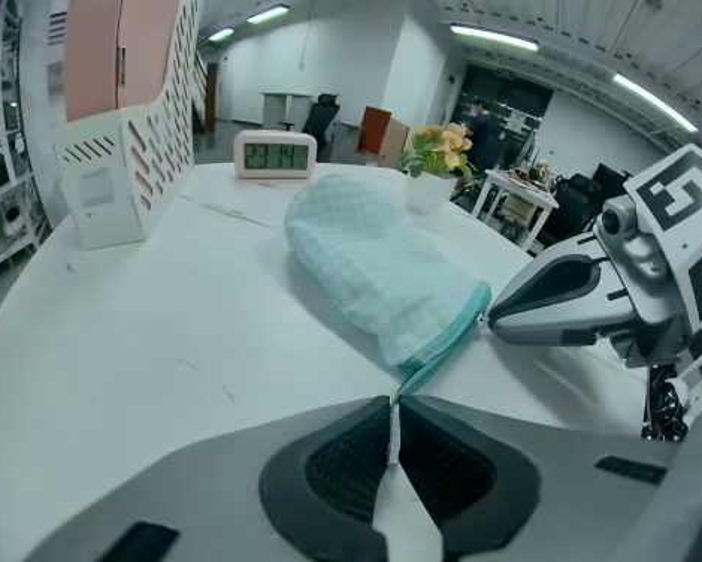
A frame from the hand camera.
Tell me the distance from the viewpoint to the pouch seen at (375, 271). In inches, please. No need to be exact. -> It's 7 inches away.
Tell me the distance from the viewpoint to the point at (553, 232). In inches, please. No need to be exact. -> It's 63 inches away.
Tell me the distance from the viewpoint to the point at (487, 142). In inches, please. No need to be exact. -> It's 97 inches away.
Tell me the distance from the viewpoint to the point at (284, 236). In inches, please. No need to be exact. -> It's 9 inches away.
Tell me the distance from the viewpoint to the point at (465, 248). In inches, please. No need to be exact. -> It's 11 inches away.
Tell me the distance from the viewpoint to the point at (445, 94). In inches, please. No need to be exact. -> It's 126 inches away.
